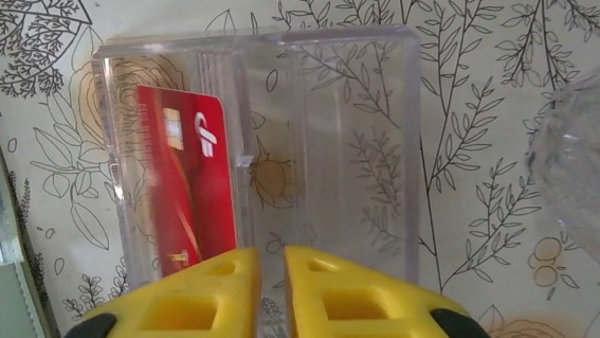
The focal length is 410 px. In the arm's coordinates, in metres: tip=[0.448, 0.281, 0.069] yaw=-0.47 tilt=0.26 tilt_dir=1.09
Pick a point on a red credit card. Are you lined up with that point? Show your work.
Red credit card: pixel (191, 183)
Spot straight below the gripper: (268, 184)
Offset right in the picture ≈ -0.022 m
Offset up in the picture ≈ 0.011 m
Picture right, in the arm's axes = (cos(yaw), sin(yaw)) = (cos(-0.47), sin(-0.47)) = (0.892, -0.453)
Picture up, in the arm's axes = (-sin(yaw), cos(yaw)) = (0.453, 0.892)
Move = offset right * picture right + offset up * picture up = -0.022 * (0.892, -0.453) + 0.011 * (0.453, 0.892) = (-0.015, 0.020) m
Goal = tip + move = (0.448, 0.281) + (-0.015, 0.020) = (0.433, 0.301) m
Length of the move = sqrt((-0.015)^2 + 0.020^2) = 0.025 m
Lined up (within 0.02 m)? 0.025 >= 0.02, so no
